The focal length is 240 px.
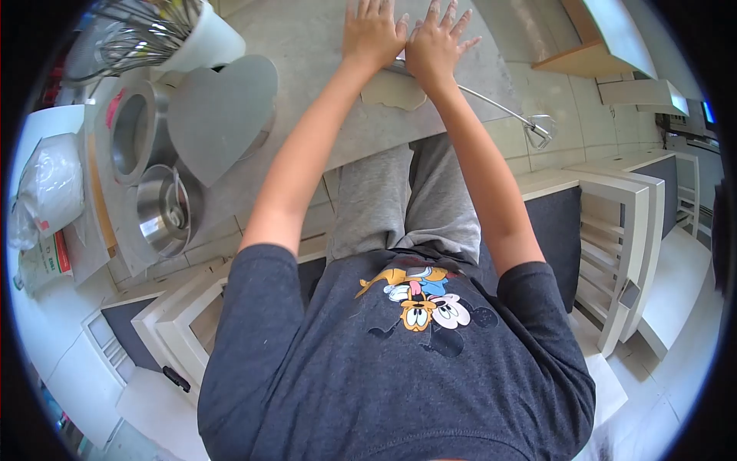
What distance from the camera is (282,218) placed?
0.212m

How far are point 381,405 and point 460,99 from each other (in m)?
0.319

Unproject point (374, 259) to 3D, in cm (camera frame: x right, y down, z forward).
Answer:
(0.8, 3.2, 36.9)

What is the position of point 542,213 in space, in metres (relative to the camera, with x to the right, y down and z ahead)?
(0.492, -0.071, 0.539)

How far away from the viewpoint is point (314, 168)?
9.43 inches

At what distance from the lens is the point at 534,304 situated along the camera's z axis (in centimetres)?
17.9

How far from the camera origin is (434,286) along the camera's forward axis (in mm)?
257

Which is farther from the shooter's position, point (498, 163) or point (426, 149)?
point (426, 149)

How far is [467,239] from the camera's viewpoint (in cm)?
44.2

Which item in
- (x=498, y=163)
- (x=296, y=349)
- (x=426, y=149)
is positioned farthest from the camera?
(x=426, y=149)

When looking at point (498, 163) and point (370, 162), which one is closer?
point (498, 163)

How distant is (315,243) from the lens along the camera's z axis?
0.762 m

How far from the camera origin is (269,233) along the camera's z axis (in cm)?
20.5

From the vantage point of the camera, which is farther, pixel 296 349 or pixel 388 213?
pixel 388 213

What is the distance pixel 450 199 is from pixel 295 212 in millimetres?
305

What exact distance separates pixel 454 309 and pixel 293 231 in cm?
17.6

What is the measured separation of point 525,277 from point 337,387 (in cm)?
19.7

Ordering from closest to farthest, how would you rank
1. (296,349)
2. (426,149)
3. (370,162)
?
(296,349) < (370,162) < (426,149)

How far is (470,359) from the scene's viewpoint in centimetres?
16.2

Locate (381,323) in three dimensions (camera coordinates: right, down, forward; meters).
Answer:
(0.011, 0.076, 0.202)

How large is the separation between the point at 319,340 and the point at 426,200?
1.123 ft

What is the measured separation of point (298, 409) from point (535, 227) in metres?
0.676

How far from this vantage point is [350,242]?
15.85 inches
